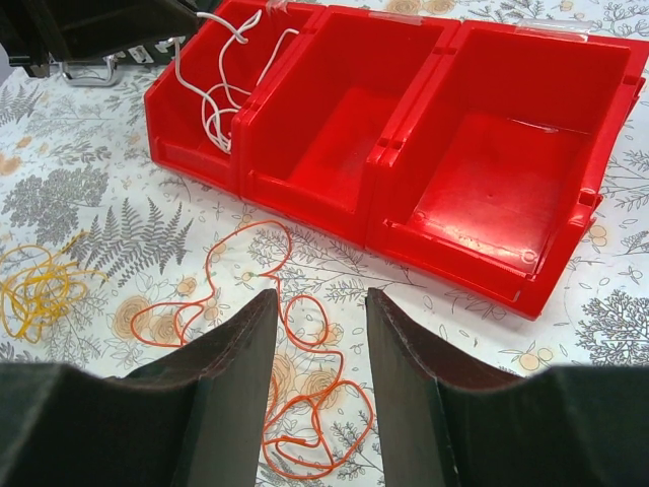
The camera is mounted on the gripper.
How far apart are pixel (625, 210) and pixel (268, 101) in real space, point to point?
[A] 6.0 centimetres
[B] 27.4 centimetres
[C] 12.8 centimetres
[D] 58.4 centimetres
B
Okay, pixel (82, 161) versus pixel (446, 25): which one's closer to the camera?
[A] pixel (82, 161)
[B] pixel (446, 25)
B
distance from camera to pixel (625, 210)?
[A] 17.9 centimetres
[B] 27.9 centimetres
B
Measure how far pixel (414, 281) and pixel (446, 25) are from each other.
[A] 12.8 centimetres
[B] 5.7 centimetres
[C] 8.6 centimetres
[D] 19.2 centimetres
D
